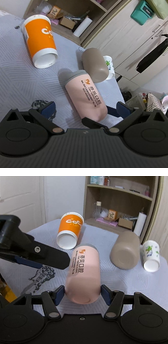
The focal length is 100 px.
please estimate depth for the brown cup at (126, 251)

roughly 20.4 centimeters

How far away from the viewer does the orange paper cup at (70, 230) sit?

roughly 26.0 centimeters

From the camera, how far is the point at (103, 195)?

roughly 76.9 centimeters

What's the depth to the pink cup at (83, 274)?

roughly 12.8 centimeters

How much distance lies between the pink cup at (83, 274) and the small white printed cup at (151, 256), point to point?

roughly 21.5 centimeters

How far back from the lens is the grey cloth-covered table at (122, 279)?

roughly 21.7 centimeters

